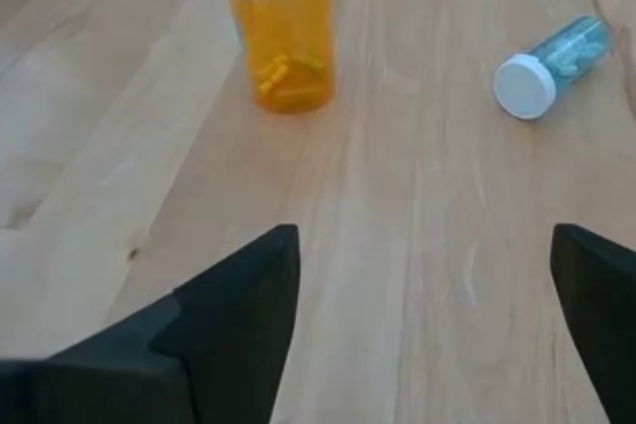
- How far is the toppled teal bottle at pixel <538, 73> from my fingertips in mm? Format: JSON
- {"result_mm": 129}
